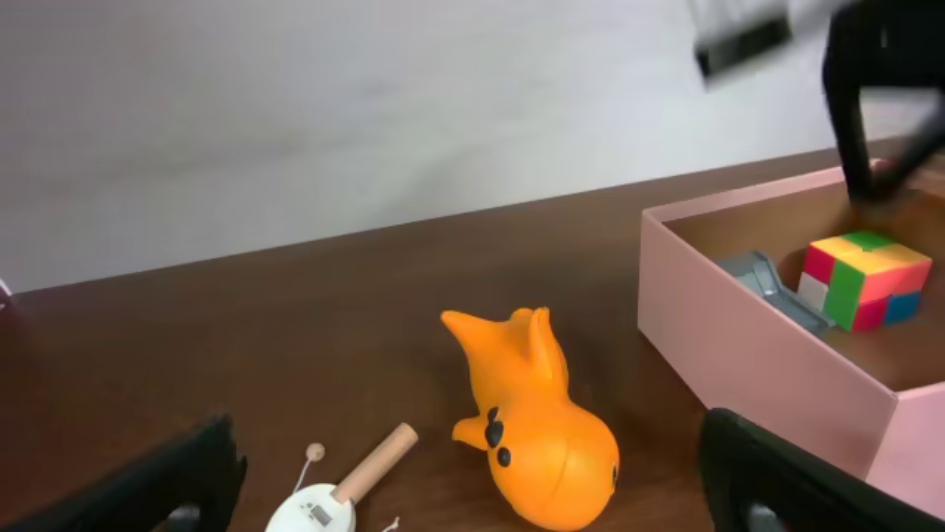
- A horizontal line sweeps down the photo from the top edge. Which of the coloured puzzle cube at (864,274) or the orange toy does it touch first?
- The coloured puzzle cube
- Suppose an object were set at the exact midpoint of the orange toy and the coloured puzzle cube at (864,274). Would it show up right of the orange toy in the image?
- Yes
- If you scanned the image starting at its right edge, which would you reach last, the orange toy or the coloured puzzle cube at (864,274)?
- The orange toy
- Trimming the image upward from its lower edge, which of the orange toy or the coloured puzzle cube at (864,274) is the first to be trimmed off?
- The orange toy
